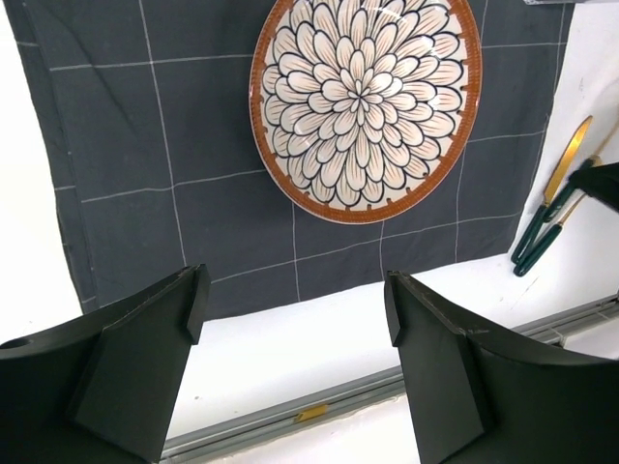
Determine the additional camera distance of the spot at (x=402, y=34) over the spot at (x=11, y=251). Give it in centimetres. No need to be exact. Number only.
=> 4
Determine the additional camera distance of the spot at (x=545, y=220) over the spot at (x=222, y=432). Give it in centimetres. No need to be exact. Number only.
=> 6
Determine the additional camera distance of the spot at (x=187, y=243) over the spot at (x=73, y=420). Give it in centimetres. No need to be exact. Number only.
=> 24
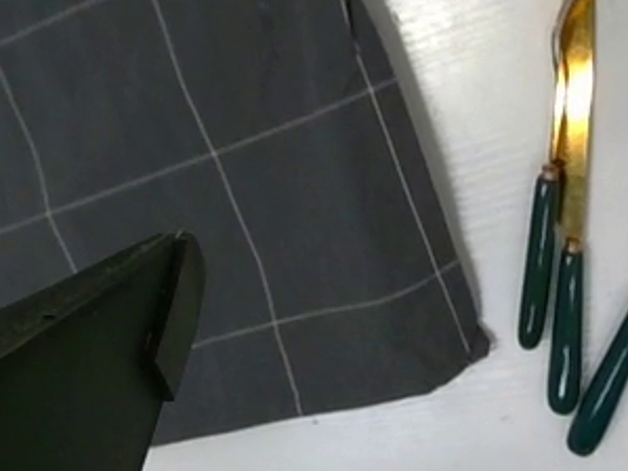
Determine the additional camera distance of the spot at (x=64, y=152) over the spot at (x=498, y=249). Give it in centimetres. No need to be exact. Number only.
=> 6
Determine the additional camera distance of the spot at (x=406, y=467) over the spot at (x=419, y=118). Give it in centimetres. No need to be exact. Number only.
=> 6
